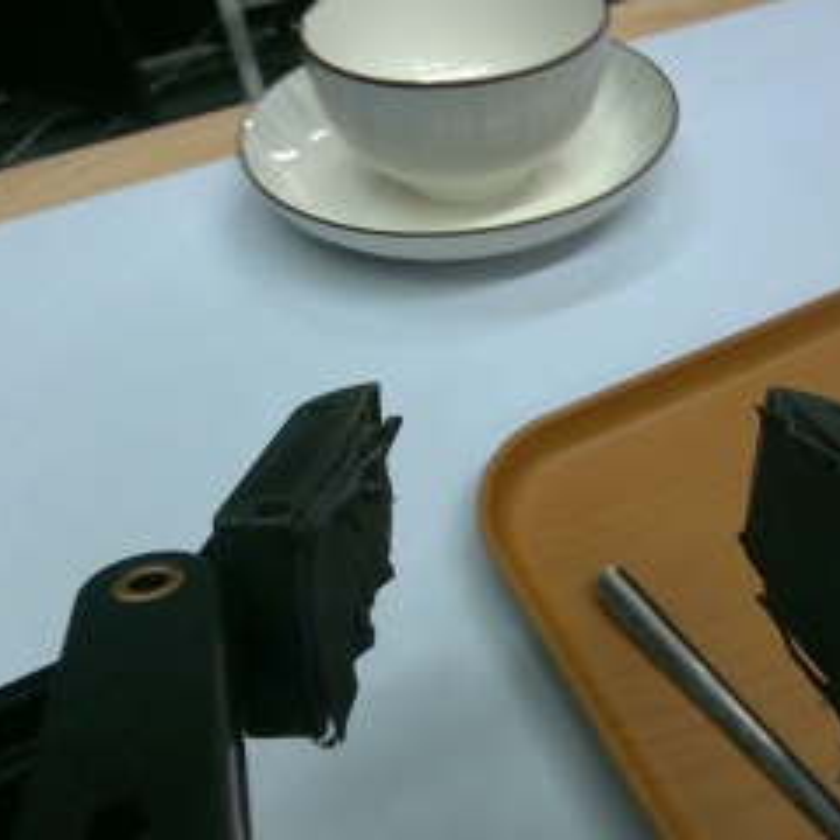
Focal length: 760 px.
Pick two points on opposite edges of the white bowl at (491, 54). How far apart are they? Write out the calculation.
True size ≈ 9.8 cm
Edges: (320, 101), (593, 101)
Apparent size = 593 - 320 = 273 px
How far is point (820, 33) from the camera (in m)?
0.411
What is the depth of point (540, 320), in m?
0.272
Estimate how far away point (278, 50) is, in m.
1.859
